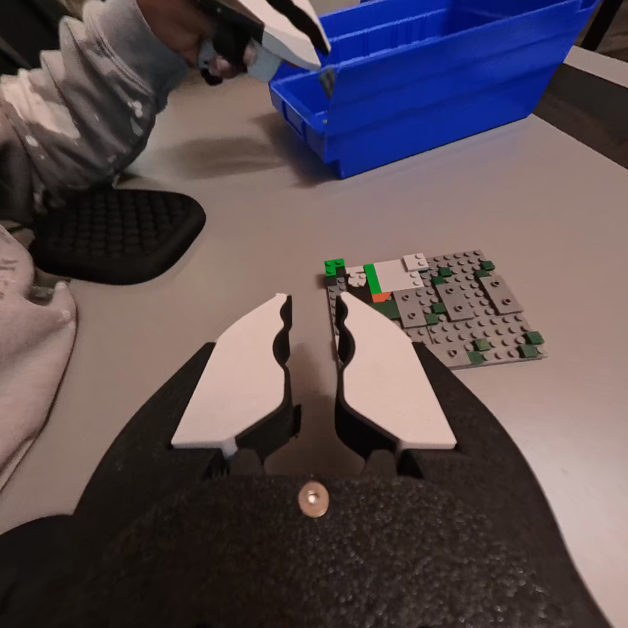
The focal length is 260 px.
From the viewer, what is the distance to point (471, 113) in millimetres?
296

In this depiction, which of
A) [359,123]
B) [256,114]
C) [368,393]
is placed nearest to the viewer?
[368,393]

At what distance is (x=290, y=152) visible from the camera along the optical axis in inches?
14.11

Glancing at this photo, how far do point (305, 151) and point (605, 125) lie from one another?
0.35 metres

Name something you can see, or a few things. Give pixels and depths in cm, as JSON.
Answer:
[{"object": "tabletop", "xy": [442, 210], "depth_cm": 25.5}]

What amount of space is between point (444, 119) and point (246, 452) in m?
0.37

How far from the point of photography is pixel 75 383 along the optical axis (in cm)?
19.6

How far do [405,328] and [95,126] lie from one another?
370mm

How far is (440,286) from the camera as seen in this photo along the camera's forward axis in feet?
0.65

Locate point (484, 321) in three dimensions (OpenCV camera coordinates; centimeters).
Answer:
(11.7, 0.5, 18.0)

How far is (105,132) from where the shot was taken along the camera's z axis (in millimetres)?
284

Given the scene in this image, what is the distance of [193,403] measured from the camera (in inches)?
2.84

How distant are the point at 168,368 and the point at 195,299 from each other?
0.06m

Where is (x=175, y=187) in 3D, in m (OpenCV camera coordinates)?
(-0.179, -0.163, 0.340)

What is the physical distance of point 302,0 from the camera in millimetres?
238

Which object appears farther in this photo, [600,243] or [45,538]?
[600,243]

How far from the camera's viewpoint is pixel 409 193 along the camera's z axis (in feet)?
0.91

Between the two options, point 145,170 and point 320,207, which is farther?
point 145,170
